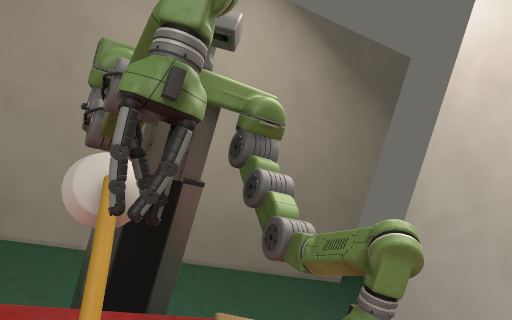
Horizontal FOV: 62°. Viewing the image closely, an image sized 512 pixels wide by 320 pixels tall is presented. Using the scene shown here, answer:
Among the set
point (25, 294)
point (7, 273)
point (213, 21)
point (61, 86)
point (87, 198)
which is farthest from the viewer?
point (61, 86)

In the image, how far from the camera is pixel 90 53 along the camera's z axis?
289.1 centimetres

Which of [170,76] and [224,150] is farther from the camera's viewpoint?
[224,150]

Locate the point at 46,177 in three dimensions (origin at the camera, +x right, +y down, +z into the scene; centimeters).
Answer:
(-145.0, 12.1, 292.1)

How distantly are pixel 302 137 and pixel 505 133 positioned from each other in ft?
5.660

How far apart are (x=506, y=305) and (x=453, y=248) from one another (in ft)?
1.288

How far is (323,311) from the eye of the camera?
129.86 inches

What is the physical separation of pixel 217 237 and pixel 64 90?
1631mm

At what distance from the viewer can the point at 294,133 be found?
3649 millimetres

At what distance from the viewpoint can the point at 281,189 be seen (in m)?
1.025

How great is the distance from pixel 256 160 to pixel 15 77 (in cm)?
233.7

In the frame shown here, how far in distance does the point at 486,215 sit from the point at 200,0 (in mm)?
2225

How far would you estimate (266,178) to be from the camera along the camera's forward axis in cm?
101.4

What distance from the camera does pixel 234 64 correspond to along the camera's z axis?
3318mm

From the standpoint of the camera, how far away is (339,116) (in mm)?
3804

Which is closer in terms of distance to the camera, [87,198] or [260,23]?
[87,198]

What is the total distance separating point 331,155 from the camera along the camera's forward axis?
12.617ft

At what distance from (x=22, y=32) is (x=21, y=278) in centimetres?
153.5

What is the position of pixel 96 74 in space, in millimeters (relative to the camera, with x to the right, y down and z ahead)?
(-362, -194, 958)

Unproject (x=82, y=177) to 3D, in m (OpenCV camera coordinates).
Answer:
(-0.220, 0.022, 0.536)

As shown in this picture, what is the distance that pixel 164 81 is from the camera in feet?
1.387

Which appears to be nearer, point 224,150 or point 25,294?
point 25,294

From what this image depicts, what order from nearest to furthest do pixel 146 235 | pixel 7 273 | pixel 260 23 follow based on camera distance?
pixel 146 235 < pixel 7 273 < pixel 260 23
